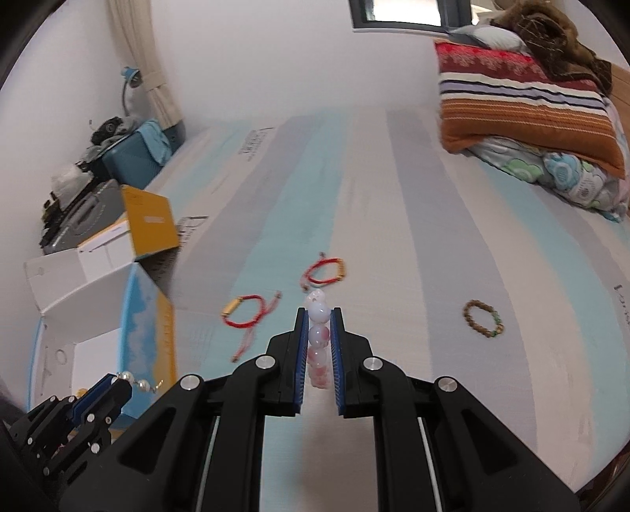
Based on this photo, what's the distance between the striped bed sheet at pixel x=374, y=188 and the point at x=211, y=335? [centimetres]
around 46.2 cm

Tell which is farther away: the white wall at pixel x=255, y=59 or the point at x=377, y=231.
the white wall at pixel x=255, y=59

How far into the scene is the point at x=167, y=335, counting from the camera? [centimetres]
around 30.5 cm

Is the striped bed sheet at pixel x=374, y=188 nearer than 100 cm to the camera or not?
yes

